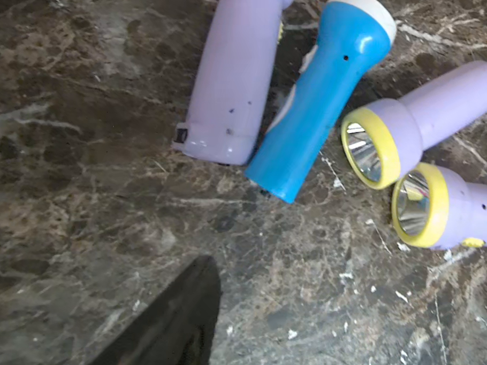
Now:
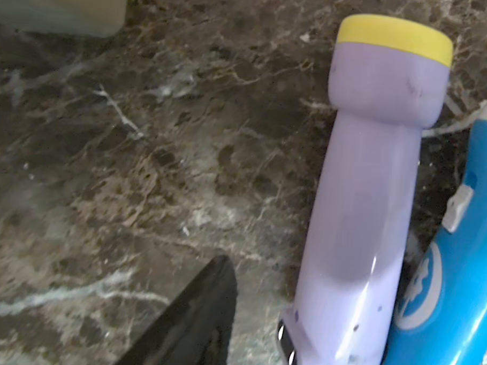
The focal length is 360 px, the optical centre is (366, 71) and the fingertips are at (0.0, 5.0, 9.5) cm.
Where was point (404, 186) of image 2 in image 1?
[270, 31]
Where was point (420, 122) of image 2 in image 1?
out of view
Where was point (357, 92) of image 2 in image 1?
out of view
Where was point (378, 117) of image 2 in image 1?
out of view
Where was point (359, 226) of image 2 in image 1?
[237, 49]
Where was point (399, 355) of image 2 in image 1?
[264, 146]
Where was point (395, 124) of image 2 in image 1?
out of view
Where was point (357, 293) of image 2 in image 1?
[233, 90]
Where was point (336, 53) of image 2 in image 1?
out of view
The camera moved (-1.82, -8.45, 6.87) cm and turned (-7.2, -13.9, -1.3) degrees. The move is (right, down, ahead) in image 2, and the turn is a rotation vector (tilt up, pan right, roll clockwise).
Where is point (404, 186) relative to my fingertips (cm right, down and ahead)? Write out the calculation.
Same point in image 1: (270, 31)
Lens distortion: small
Corrected for the turn = (270, 31) rotated by (7.2, 13.9, 1.3) degrees = (360, -15)
Disparity in y = -15 - 186 = -201 px
Pixels from centre = -15 - 71 = -86 px
Depth = (focal length * move down - pixels from centre * move ahead) / disparity = (360 * (-8.45) - (-86) * 6.87) / (-201) = (-3042 - (-590.82)) / (-201) = -2451.18 / (-201) = 12.2 cm
Right of the camera: about 1.3 cm
Down from the camera: about 3.6 cm
From the fingertips = (right, down, depth) - fingertips = (1.3, 3.6, 12.2) - (0.0, 5.0, 9.5) = (1.3, -1.4, 2.7) cm
Would closing now pinch that exact spot? no
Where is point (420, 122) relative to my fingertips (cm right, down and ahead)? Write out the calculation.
Same point in image 1: out of view, so can't triangulate
Estimated depth: about 12.8 cm
Right of the camera = (x - centre x) * depth / focal length = (420 - 366) * 12.8 / 360 = 1.9 cm
Down from the camera = (y - centre y) * depth / focal length = (122 - 71) * 12.8 / 360 = 1.8 cm
From the fingertips = (right, down, depth) - fingertips = (1.9, 1.8, 12.8) - (0.0, 5.0, 9.5) = (1.9, -3.2, 3.3) cm
Would closing now pinch that exact spot? no
